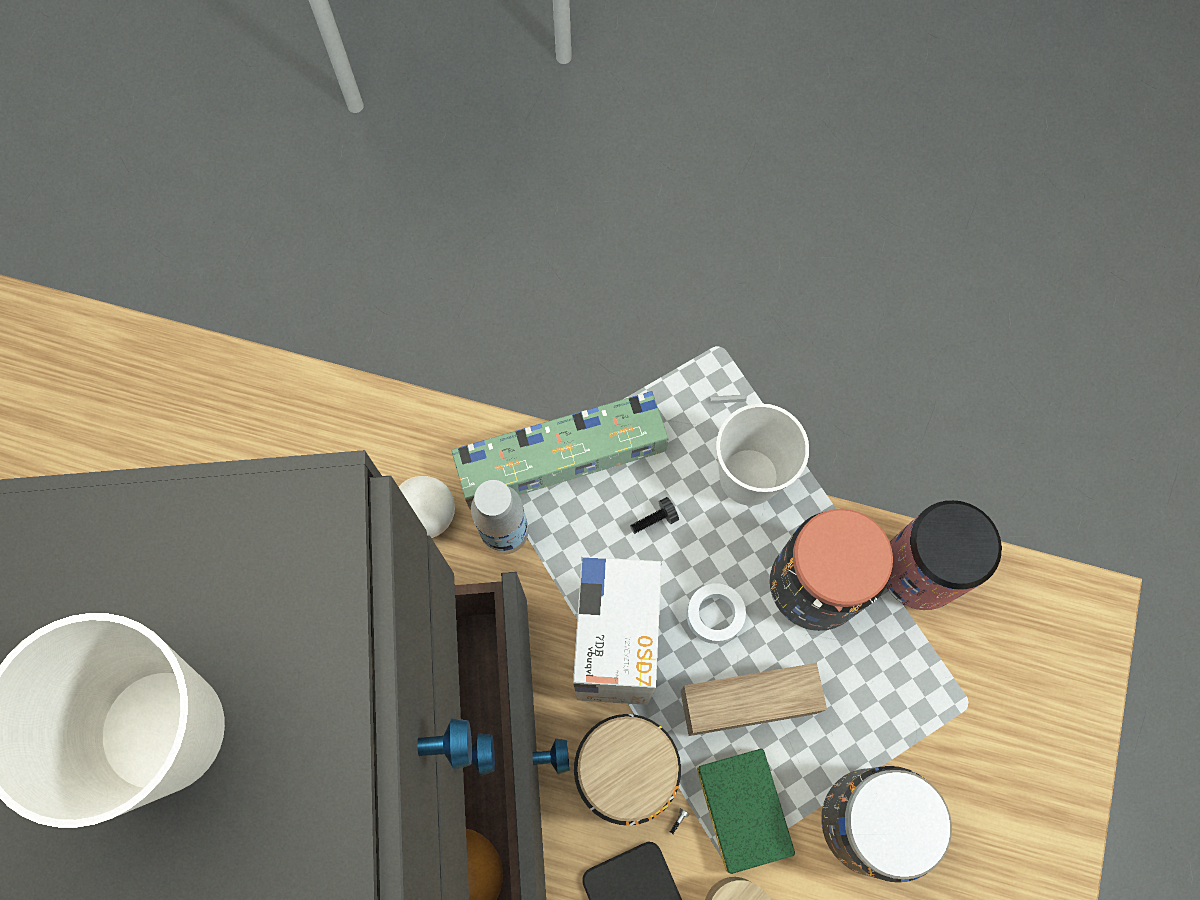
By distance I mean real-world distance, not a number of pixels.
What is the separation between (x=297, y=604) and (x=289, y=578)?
1.4 centimetres

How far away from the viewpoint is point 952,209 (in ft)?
6.293

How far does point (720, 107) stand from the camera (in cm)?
197.9

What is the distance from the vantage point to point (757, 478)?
1033 mm

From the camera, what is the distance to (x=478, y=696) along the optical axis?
969mm

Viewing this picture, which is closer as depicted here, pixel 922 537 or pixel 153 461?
pixel 922 537

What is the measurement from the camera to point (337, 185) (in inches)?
76.10

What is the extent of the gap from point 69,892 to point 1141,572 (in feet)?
5.309

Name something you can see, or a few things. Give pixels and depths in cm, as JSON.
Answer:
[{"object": "cup", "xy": [100, 721], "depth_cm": 54.5}, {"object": "sponge", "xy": [745, 811], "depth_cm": 92.7}]

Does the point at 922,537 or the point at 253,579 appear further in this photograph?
the point at 922,537

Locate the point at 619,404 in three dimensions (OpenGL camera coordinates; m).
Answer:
(0.018, 0.041, -1.016)

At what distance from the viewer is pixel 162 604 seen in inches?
22.42

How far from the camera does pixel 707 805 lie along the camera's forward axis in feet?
3.100

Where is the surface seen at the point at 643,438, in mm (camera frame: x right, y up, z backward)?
(39, 10, -1006)

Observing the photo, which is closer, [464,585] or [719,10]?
[464,585]

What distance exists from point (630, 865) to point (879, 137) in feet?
4.718

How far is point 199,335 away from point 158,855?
2.135ft

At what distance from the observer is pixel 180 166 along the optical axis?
1944 mm
